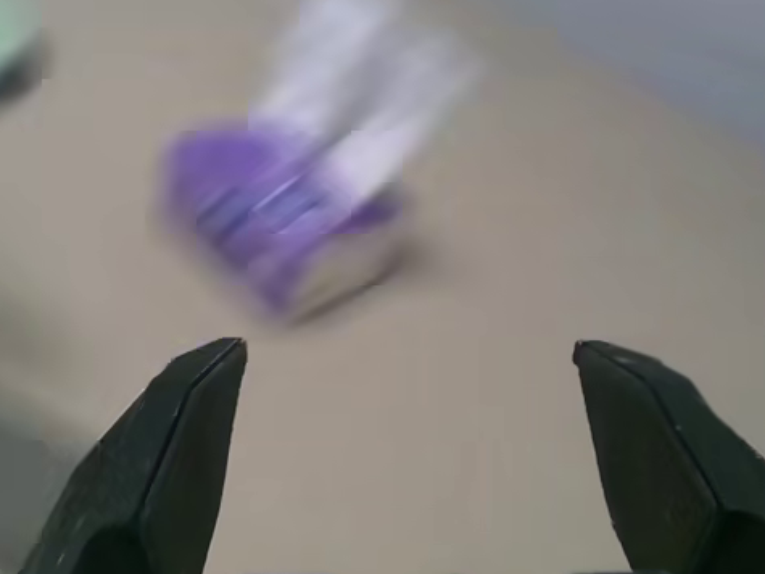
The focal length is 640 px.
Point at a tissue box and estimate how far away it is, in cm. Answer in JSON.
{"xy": [252, 189], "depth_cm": 36.9}
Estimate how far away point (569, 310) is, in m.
0.493
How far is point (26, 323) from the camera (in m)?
0.330
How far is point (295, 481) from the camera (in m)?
0.310
